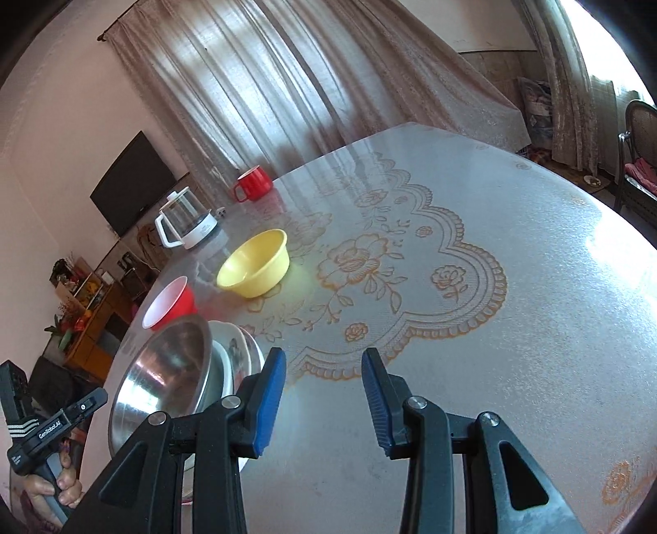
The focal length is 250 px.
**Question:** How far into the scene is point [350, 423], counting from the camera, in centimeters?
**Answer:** About 16 centimeters.

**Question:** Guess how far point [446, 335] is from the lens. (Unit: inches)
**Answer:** About 7 inches.

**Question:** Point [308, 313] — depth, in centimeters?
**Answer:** About 26 centimeters.

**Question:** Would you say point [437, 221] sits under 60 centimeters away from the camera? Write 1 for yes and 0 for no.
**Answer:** 1

